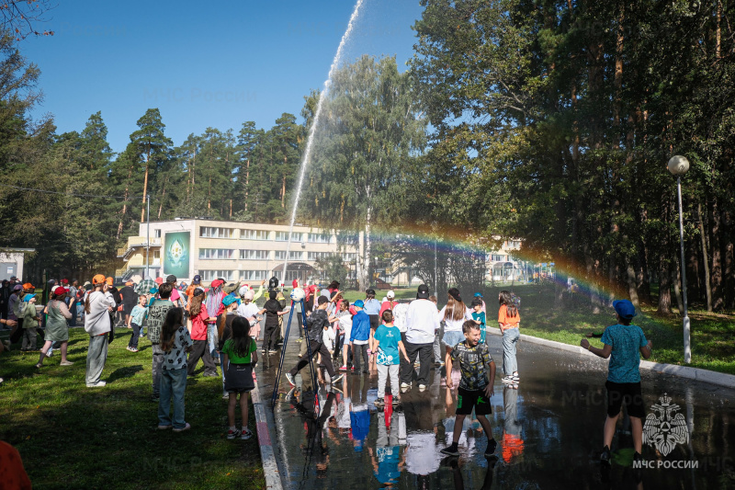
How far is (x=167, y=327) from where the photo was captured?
7.43 metres

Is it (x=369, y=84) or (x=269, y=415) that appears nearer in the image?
(x=269, y=415)

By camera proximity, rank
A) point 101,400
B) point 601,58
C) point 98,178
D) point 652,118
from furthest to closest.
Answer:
point 98,178, point 601,58, point 652,118, point 101,400

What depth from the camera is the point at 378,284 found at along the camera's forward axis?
67062 millimetres

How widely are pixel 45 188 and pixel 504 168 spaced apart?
3862 centimetres

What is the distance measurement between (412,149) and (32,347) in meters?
39.0

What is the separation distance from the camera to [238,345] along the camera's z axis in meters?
7.11

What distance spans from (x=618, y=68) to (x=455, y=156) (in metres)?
8.23

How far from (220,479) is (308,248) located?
69.9m

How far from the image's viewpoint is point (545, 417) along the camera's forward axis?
26.6 ft

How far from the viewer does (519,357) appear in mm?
14930

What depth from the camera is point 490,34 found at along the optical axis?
1071 inches

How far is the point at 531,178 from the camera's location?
26.7 m

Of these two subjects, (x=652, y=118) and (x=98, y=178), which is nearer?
(x=652, y=118)

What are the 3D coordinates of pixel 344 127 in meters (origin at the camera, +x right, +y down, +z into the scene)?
(-2.21, -11.07, 50.22)

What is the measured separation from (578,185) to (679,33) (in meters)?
10.2

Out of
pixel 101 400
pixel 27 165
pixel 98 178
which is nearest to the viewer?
pixel 101 400

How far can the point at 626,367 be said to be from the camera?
595 centimetres

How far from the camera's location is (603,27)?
1959 centimetres

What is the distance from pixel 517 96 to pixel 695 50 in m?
13.8

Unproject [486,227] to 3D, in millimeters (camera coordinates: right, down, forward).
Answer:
(5867, -861, 26297)

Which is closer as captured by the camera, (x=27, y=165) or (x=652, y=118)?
(x=652, y=118)

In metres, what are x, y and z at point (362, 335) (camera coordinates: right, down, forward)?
(-0.11, 1.97, 11.68)
